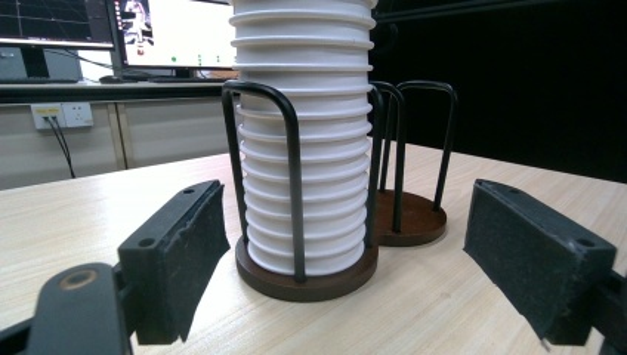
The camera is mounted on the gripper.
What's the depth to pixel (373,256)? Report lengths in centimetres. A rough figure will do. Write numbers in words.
twenty-three centimetres
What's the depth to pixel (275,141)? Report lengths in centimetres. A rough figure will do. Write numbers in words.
eighteen centimetres
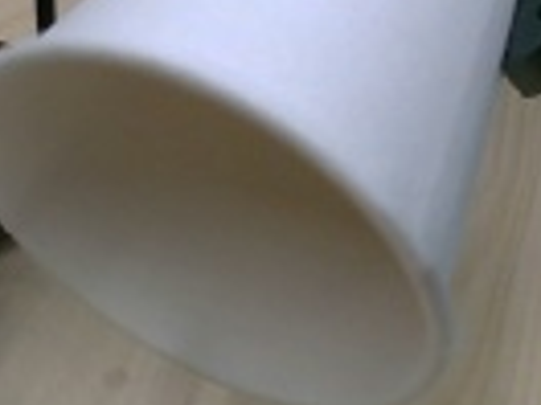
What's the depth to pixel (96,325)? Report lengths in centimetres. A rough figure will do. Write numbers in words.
twenty-four centimetres
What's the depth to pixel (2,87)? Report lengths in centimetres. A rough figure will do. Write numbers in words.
twelve centimetres
